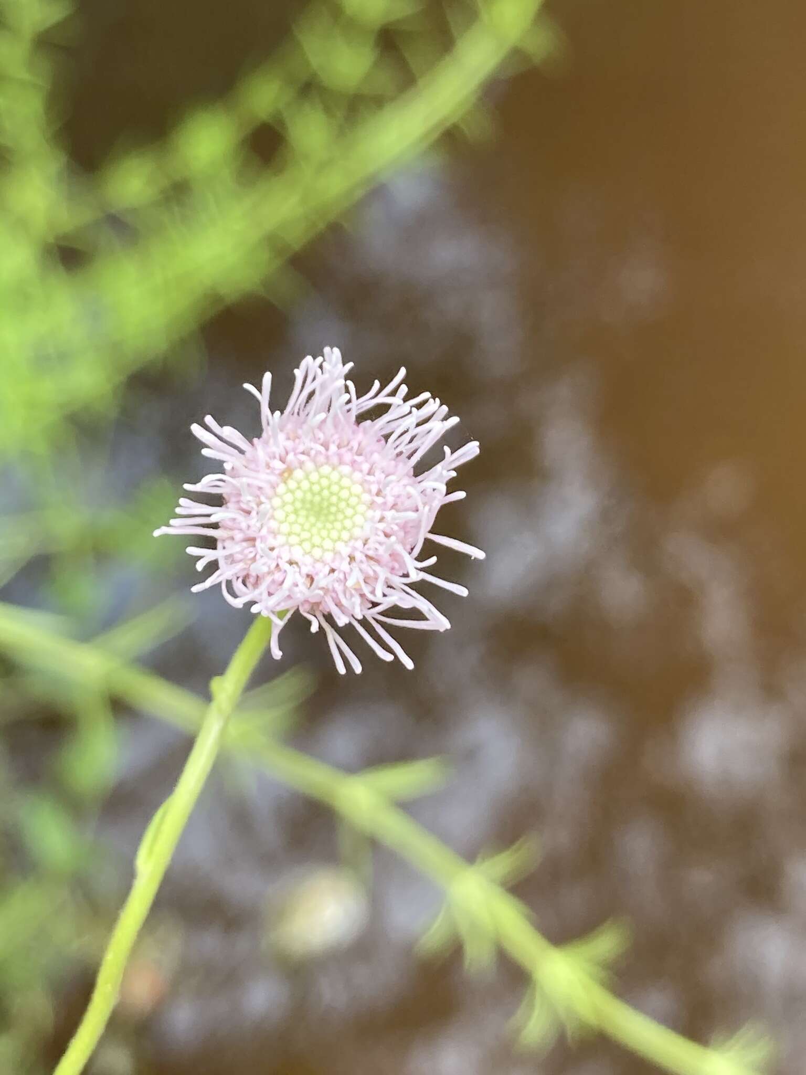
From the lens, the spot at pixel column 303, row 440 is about 6.8 centimetres away.
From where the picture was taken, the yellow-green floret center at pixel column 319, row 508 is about 6.9 centimetres away.
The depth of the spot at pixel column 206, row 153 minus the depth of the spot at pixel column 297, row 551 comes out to 2.9 centimetres.
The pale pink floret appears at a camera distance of 6.9 centimetres.
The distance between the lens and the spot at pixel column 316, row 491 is 6.9 centimetres.
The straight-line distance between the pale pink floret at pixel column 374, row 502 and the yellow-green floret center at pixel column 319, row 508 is 0.3 centimetres.
